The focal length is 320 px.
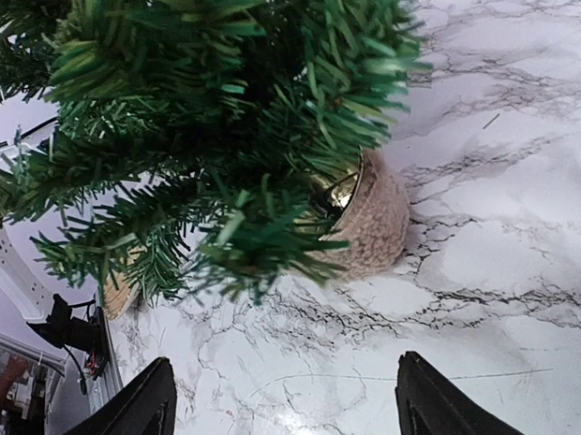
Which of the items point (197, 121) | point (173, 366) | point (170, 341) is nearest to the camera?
point (197, 121)

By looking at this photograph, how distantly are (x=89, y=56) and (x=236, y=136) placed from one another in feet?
0.217

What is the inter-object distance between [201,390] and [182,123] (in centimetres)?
26.3

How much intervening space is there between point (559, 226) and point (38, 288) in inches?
26.16

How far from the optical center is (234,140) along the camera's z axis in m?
0.126

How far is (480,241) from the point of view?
171mm

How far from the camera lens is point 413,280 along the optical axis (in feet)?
0.632

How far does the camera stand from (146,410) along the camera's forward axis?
0.070m

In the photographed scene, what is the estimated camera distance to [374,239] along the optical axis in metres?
0.179

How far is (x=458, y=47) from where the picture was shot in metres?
0.254

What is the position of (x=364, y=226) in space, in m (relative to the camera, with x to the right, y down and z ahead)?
(0.040, 0.005, 0.170)

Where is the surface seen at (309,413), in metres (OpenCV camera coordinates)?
(0.014, 0.133, 0.191)

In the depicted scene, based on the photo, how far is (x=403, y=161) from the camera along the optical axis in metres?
0.244

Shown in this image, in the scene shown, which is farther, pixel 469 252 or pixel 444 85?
pixel 444 85

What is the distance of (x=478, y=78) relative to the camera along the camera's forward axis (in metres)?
0.223

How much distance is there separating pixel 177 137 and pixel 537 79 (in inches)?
9.87

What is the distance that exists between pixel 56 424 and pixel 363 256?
35.97 inches

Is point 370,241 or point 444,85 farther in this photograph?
point 444,85

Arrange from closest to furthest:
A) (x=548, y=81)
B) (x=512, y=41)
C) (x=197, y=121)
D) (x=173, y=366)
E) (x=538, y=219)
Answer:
(x=197, y=121) → (x=538, y=219) → (x=548, y=81) → (x=512, y=41) → (x=173, y=366)

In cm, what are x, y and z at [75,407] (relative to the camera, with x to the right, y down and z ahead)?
(-46.2, 41.5, 50.7)

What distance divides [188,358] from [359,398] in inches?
8.23

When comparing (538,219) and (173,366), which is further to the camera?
(173,366)

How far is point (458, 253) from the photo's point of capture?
0.586 ft
